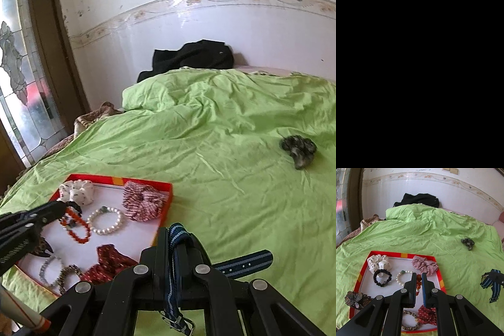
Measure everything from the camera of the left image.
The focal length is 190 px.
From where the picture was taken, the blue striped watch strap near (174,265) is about 8.2 centimetres away.
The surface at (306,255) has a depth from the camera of 20.7 centimetres.
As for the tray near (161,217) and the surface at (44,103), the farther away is the surface at (44,103).
